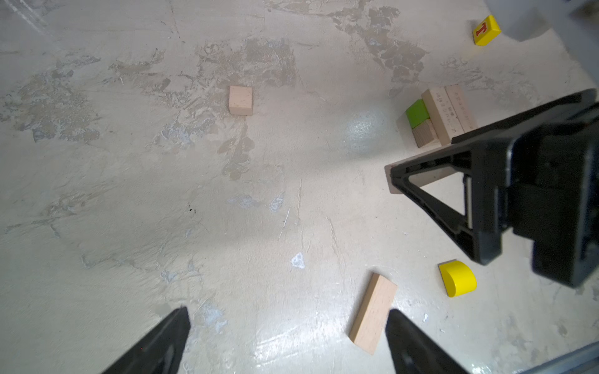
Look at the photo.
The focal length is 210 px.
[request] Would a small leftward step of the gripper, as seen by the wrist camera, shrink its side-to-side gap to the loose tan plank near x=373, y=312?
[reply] no
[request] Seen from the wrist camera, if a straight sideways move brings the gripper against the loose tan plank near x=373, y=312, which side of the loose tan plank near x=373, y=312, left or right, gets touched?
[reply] left
